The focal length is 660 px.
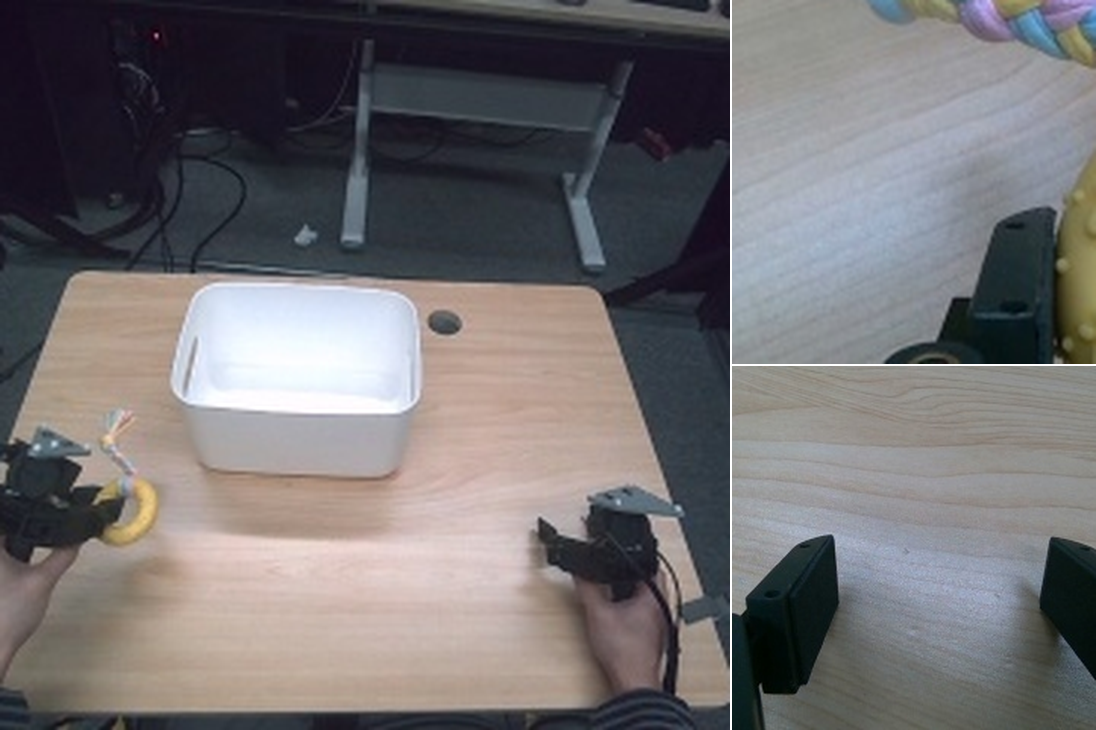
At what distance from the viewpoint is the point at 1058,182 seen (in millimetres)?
196

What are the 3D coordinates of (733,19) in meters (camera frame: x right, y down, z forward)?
(-0.057, -0.053, 0.238)

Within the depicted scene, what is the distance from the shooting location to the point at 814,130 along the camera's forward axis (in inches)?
8.54

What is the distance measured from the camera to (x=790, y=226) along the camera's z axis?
206mm

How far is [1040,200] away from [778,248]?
78mm

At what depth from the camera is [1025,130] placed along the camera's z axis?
204mm

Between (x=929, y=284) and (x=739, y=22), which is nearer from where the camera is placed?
(x=929, y=284)

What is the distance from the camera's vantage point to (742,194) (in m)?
0.213

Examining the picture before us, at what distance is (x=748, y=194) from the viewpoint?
0.698ft

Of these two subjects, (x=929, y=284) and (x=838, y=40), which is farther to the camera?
(x=838, y=40)

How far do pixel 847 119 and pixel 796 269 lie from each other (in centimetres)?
5.0

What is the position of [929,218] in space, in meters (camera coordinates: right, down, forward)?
(0.005, 0.011, 0.199)

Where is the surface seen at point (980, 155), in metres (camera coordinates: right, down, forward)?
(0.021, -0.008, 0.204)

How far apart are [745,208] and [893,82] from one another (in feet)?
0.194

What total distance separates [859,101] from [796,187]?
0.034 m

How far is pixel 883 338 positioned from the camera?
0.189m

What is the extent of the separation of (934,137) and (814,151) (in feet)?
0.121

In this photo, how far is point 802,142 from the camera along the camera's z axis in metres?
0.216

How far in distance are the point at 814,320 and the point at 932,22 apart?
10.3cm

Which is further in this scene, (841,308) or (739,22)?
(739,22)

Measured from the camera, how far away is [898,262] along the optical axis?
196 millimetres
